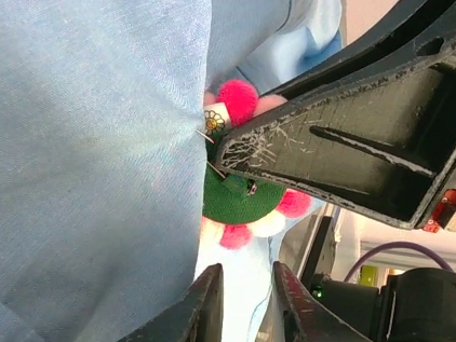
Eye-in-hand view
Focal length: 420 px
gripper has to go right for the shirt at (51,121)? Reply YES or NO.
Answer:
NO
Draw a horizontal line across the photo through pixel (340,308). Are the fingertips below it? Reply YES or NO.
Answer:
NO
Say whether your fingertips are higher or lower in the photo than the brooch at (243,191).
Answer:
Lower
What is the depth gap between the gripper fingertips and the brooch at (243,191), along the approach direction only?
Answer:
Around 3.3cm
